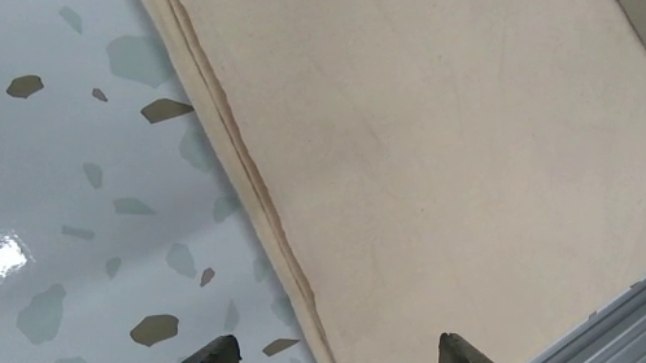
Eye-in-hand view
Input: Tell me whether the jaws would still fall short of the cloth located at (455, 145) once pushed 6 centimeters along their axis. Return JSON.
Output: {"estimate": true}
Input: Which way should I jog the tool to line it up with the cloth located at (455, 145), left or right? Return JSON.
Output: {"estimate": "right"}
